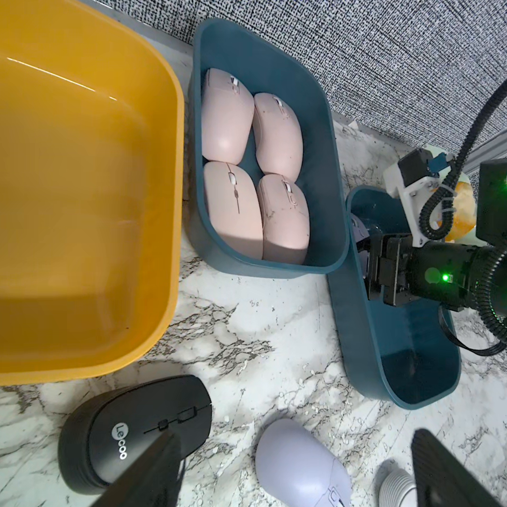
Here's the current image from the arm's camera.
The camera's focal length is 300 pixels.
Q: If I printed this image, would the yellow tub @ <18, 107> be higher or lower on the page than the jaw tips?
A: higher
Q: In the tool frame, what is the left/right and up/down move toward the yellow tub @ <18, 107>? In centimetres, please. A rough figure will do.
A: 20 centimetres to the left; 9 centimetres up
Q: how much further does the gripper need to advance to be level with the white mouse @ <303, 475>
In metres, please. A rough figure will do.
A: 0.09 metres
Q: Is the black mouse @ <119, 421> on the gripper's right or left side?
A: left
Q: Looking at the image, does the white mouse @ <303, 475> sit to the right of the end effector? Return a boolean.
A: true
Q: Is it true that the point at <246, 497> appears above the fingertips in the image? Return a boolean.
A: false
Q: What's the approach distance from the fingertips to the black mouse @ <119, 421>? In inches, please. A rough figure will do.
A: 3 inches
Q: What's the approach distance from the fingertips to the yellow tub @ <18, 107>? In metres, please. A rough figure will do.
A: 0.19 metres
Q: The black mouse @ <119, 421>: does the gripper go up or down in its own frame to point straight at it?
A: down
